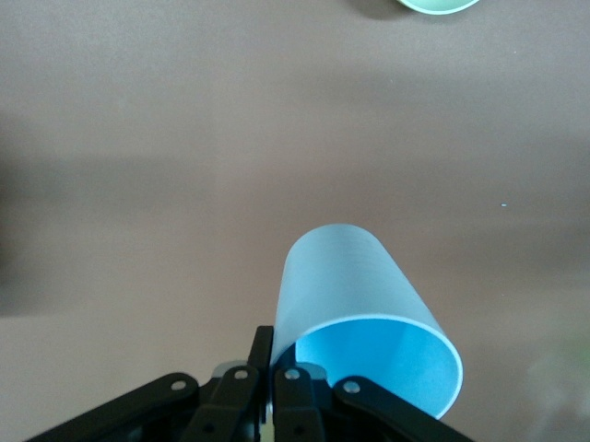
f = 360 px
Relative to the camera, the spot at (19,414) sits at a depth of 55.6 centimetres.
The spot at (348,188) sits 45.1 centimetres from the camera.
In camera coordinates, the spot at (468,145) has a depth of 44.5 centimetres.
The spot at (246,291) has a depth from the camera of 50.3 centimetres.
Of the spot at (551,332) and the spot at (58,361), the more remote from the camera is the spot at (551,332).
From where the picture was taken, the spot at (563,397) is about 71.7 centimetres away.
The vector from the spot at (468,145) to the spot at (19,414) has a length of 76.8 centimetres.
